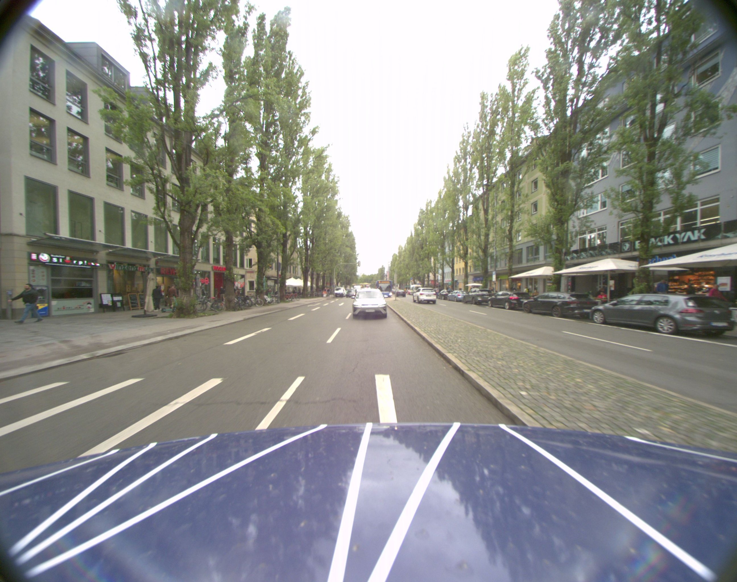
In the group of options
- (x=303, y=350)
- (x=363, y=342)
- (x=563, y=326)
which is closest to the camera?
(x=303, y=350)

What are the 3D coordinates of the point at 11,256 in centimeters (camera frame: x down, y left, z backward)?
(-181, 1749, -1261)

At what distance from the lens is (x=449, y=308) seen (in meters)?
20.0

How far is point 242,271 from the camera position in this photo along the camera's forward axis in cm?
3443

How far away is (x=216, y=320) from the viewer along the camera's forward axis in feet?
46.3

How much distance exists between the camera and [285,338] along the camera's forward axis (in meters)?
9.20

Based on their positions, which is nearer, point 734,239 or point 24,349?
point 24,349

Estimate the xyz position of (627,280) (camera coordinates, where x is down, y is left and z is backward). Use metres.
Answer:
(-1.16, -21.95, -22.09)

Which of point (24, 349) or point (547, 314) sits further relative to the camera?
point (547, 314)

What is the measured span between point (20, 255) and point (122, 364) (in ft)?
44.4

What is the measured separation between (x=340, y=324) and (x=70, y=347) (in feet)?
28.7

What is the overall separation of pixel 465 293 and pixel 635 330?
20251 mm

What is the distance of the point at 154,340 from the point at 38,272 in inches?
446

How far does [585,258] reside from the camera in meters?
23.9

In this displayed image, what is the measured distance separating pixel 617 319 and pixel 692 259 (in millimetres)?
5889

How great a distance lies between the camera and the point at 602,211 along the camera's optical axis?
2383 cm

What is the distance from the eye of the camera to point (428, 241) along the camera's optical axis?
227 ft

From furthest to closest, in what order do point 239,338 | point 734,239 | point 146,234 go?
point 146,234, point 734,239, point 239,338

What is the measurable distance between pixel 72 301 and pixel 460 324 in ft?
70.6

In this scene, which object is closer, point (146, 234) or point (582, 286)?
point (146, 234)

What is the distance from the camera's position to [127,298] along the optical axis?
1841 cm

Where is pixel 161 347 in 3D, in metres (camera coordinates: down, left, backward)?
(1.70, 6.56, -8.16)

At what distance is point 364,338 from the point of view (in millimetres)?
8549
